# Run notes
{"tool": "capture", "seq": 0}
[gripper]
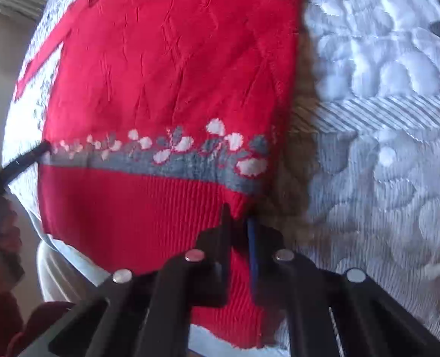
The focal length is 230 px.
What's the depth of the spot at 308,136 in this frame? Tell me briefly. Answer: Maybe 0.112m.
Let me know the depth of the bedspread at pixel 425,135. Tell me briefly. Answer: It's roughly 0.079m from the lens.
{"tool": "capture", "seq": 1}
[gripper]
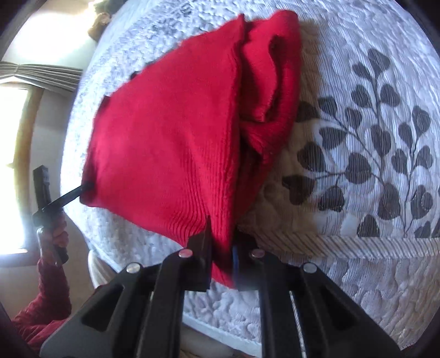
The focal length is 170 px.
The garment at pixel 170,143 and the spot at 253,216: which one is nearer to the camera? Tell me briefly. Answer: The spot at 253,216 is the nearer one.
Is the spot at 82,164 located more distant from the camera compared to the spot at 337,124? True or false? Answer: True
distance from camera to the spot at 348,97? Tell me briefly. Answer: I'd say 0.096m.
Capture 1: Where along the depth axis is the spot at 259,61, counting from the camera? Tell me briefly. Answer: 0.107m from the camera.
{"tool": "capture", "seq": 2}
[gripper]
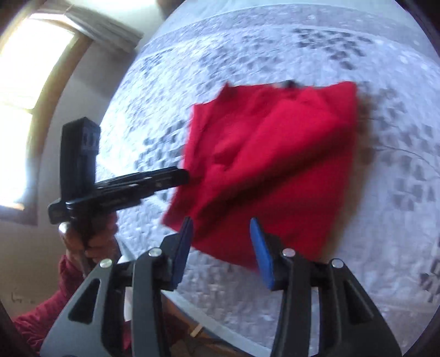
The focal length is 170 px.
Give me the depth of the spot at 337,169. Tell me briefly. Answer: Estimated at 0.153m.
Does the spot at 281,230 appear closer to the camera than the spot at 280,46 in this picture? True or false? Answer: True
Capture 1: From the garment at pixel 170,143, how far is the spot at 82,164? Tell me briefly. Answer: approx 0.480m
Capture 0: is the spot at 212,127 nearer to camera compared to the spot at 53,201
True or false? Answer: True
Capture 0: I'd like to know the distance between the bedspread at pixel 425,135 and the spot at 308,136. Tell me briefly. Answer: Close to 0.064m.
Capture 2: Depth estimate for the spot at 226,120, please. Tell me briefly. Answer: 0.256m.
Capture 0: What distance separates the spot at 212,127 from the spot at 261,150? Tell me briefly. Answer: approx 0.036m
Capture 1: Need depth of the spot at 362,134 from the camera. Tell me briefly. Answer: About 0.094m from the camera.
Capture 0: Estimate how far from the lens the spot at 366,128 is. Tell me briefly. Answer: The depth is 0.096m.
